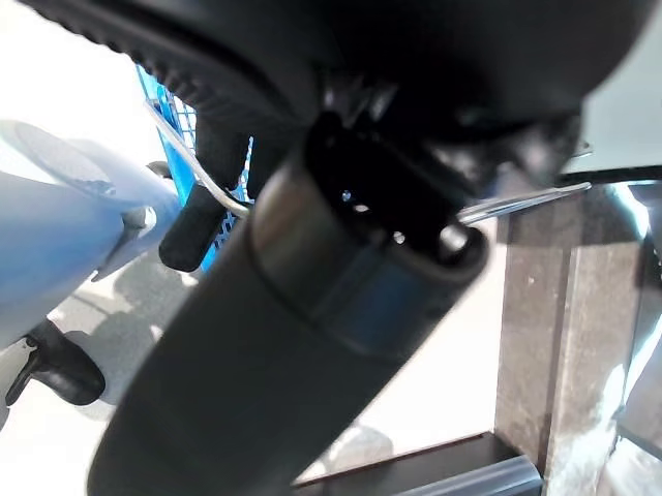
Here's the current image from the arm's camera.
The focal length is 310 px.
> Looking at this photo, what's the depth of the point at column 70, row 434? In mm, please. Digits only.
453
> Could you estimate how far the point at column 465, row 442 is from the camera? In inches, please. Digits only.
25.9
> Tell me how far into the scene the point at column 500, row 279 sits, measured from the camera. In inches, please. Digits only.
24.6
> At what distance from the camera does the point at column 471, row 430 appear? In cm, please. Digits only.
66.8
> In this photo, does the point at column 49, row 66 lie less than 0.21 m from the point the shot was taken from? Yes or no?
no
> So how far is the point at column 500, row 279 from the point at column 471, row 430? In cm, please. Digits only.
33.3
